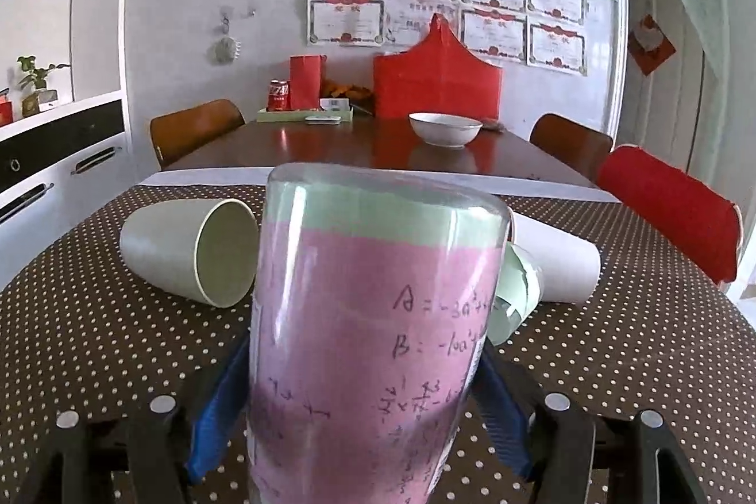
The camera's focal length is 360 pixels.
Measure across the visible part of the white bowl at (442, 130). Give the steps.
True size ≈ 14.9 cm
Edges: (411, 125), (476, 135)
Size in pixels = √((476 - 411)² + (135 - 125)²) = 66 px
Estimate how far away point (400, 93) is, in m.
1.060
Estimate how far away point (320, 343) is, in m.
0.073
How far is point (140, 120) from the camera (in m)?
1.317
